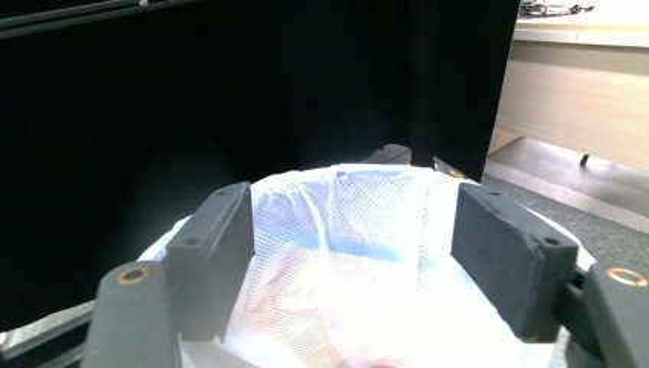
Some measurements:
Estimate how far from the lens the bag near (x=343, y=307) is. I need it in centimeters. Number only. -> 30.1
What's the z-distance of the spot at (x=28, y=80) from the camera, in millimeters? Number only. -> 842
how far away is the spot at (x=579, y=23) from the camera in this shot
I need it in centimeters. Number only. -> 133.8
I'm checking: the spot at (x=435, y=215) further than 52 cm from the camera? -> No.
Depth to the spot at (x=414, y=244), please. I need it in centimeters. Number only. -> 25.6
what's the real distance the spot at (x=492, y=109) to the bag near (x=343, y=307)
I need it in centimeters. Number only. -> 129.4
